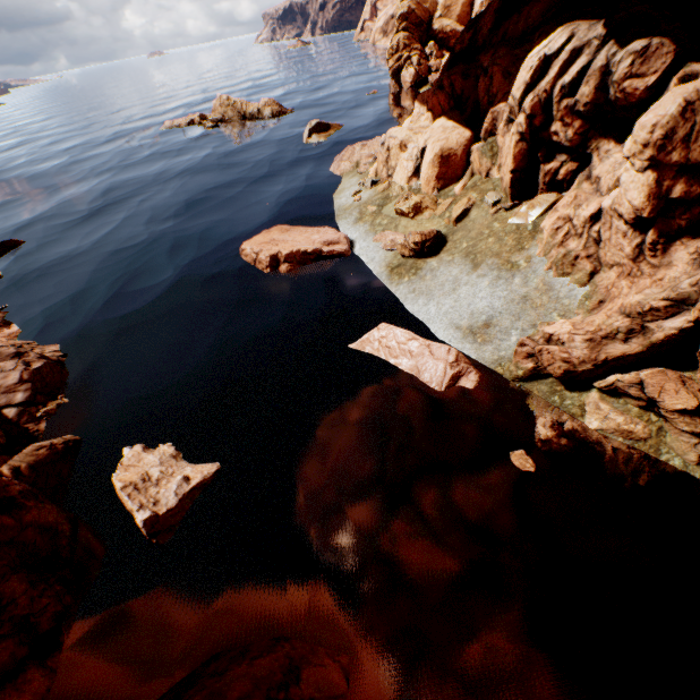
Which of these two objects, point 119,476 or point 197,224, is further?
point 197,224

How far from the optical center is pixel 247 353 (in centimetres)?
1215

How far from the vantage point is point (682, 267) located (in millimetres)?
7154

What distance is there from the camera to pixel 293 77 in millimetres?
64577

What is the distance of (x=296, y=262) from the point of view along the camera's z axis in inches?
618

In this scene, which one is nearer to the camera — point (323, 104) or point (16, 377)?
point (16, 377)

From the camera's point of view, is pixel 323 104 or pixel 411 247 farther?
pixel 323 104

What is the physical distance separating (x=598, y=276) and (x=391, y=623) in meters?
9.22

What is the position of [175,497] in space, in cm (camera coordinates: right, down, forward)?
(-399, 338, 832)

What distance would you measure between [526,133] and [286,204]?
14.1 meters

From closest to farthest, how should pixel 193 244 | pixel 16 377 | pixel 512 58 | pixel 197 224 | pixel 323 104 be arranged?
pixel 16 377 → pixel 512 58 → pixel 193 244 → pixel 197 224 → pixel 323 104

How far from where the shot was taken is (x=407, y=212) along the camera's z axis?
15167 millimetres

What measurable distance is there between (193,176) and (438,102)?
66.2 ft

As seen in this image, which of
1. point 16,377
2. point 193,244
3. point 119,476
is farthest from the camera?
point 193,244

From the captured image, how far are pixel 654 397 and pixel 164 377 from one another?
1322 centimetres

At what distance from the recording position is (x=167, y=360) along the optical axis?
41.2ft

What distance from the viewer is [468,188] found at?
14.1 meters

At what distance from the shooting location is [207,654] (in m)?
6.46

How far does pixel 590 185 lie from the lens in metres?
10.1

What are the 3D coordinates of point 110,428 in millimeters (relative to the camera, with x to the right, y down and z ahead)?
(-6977, 2296, 10653)

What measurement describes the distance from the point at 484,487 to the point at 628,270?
595cm

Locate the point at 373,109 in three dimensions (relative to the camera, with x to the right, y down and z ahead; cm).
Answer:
(235, -2423, 3648)

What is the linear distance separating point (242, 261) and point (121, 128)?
167 feet
